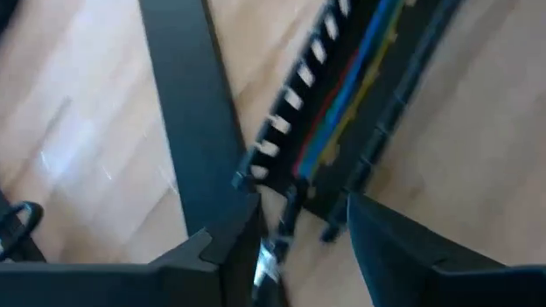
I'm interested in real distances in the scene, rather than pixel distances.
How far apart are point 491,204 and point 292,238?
102 mm

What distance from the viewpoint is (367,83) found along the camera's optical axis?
15.4 cm

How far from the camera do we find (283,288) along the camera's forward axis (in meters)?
0.16

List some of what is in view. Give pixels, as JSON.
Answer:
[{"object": "cables", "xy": [346, 94]}]

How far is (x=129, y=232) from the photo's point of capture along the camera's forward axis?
0.668 ft

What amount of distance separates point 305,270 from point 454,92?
4.98 inches

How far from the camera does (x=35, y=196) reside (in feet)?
0.79

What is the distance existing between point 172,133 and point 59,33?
16.3cm

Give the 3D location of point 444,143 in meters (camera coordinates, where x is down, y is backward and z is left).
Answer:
(-0.005, -0.146, -0.089)

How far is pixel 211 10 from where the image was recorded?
0.20 metres

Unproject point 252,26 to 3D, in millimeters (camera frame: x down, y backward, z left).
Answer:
(-85, -191, 14)

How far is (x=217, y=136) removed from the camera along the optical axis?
7.19 inches

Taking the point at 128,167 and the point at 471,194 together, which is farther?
the point at 128,167

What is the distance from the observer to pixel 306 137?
162mm

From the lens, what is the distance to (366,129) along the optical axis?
6.06 inches

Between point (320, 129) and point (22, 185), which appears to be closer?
point (320, 129)

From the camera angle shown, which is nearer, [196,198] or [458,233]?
[458,233]

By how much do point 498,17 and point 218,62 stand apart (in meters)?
0.16
